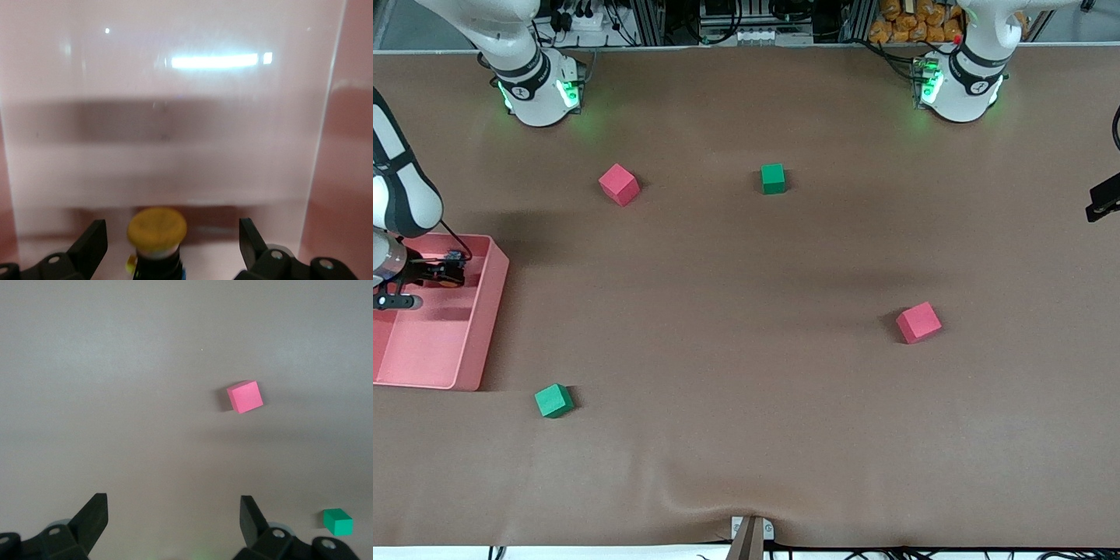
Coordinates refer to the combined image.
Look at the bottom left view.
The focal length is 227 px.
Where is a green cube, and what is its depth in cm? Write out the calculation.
Pixel: (338, 521)
Edge pixels: (337, 508), (338, 536)
Size in the image = sqrt((338 - 337)^2 + (536 - 508)^2) = 28 px
Actual size ≈ 7.4 cm
Distance from the camera = focal length * actual size / size in the image = 227 * 7.4 / 28 = 60.0 cm
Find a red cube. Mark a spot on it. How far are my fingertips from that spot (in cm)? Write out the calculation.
Where the fingertips would meet: at (174, 508), depth ≈ 16.4 cm
Red cube: at (245, 397), depth ≈ 51.7 cm
Forward = object depth - fingertip depth = 51.7 - 16.4 = 35.3 cm
Right of the fingertips ≈ 14.0 cm
Down from the fingertips ≈ -12.1 cm
Straight-line distance = sqrt(forward^2 + right^2 + down^2) = sqrt(35.3^2 + 14.0^2 + (-12.1)^2) = 39.9 cm
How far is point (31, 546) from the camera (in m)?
0.10
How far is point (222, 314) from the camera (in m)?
0.53
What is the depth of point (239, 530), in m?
0.66
